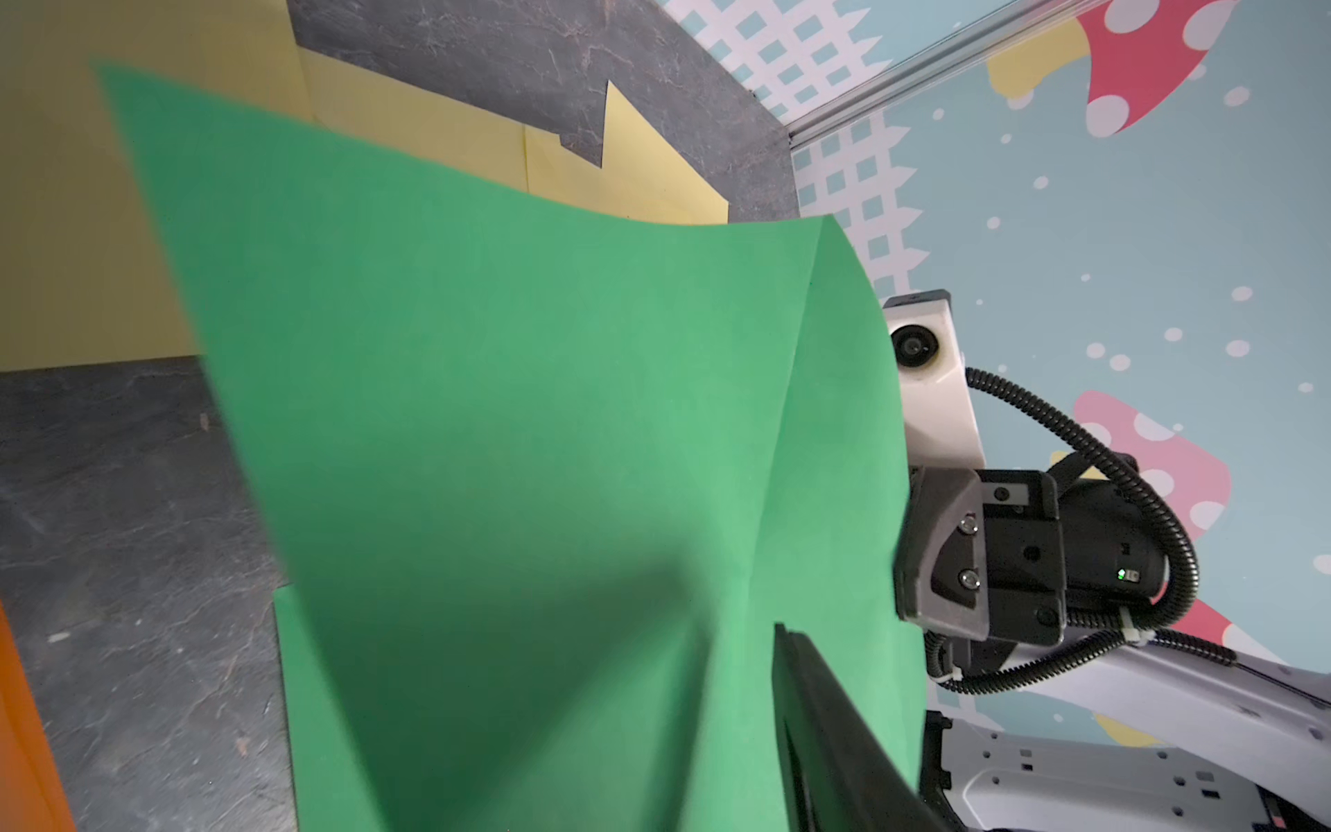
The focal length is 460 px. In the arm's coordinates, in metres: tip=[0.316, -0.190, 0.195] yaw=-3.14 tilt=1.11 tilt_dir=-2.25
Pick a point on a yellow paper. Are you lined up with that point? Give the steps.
Yellow paper: pixel (640, 157)
Spot straight below the gripper: (346, 609)
Gap right in the picture ~ 0.162 m
Gap up in the picture ~ 0.339 m
Picture right, in the arm's axes = (cos(yaw), sin(yaw)) = (cos(-3.14), sin(-3.14)) = (-1.000, -0.002)
Picture up, in the arm's axes = (-sin(yaw), cos(yaw)) = (0.002, -1.000)
Move = gap right * picture right + gap up * picture up = 0.162 * (-1.000, -0.002) + 0.339 * (0.002, -1.000) = (-0.161, -0.339) m
Target = tip + move = (0.316, -0.190) + (-0.161, -0.339) = (0.155, -0.529) m
Distance to move = sqrt((-0.161)**2 + (-0.339)**2) = 0.375 m
Lined up (within 0.02 m)? 0.375 >= 0.02, so no
